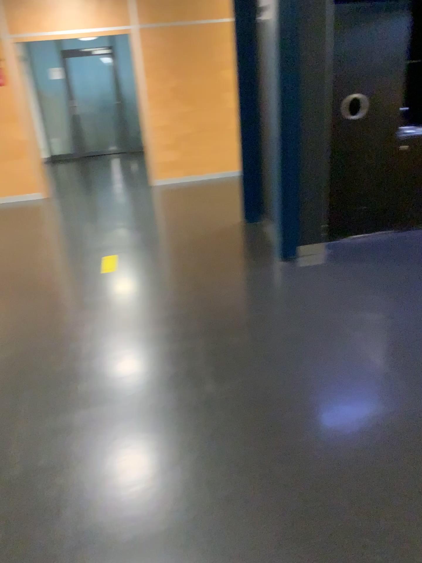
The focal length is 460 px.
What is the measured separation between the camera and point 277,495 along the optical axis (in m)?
1.72

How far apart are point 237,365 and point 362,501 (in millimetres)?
984

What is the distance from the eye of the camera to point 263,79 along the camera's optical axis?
132 inches

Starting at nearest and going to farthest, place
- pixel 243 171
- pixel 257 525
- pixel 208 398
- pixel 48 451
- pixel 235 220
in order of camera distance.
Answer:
pixel 257 525 → pixel 48 451 → pixel 208 398 → pixel 243 171 → pixel 235 220

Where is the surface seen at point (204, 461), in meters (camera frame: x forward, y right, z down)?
(1.90, -0.02, 0.76)

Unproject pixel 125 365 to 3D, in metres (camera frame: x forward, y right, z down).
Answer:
(2.58, -0.47, 0.50)

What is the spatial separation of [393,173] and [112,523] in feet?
11.6

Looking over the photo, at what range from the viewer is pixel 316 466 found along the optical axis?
1.83 m

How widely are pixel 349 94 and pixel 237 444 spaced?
2.93 m

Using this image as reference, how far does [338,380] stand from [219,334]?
2.57 feet

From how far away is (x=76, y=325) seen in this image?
304cm

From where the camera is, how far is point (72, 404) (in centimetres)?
230

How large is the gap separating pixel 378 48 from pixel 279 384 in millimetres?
2809

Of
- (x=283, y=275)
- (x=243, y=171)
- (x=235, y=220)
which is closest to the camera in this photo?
(x=283, y=275)

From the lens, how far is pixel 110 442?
2.04 meters

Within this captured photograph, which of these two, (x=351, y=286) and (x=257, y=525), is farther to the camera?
(x=351, y=286)

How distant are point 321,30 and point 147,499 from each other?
131 inches

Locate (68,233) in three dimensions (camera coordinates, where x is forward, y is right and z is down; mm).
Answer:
(4902, -1502, -447)

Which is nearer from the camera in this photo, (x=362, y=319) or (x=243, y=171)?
(x=362, y=319)

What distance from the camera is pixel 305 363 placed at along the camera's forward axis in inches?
97.2

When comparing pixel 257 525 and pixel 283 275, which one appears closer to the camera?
pixel 257 525

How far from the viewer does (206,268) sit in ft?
12.3

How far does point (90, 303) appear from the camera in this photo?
3328 millimetres
